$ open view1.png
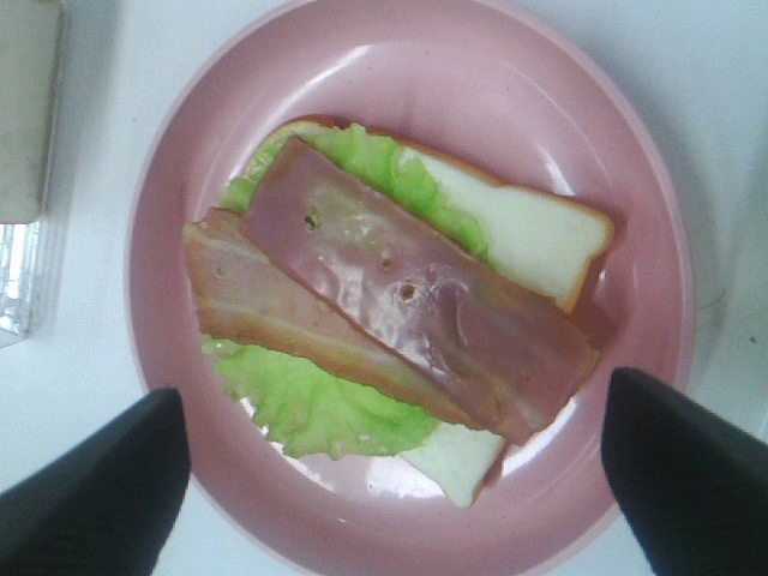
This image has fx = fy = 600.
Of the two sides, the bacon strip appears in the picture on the right.
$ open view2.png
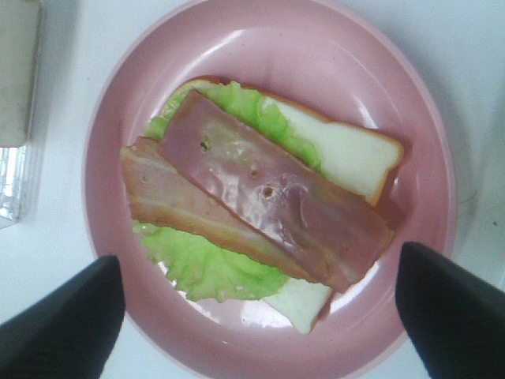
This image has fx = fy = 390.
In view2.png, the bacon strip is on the right.
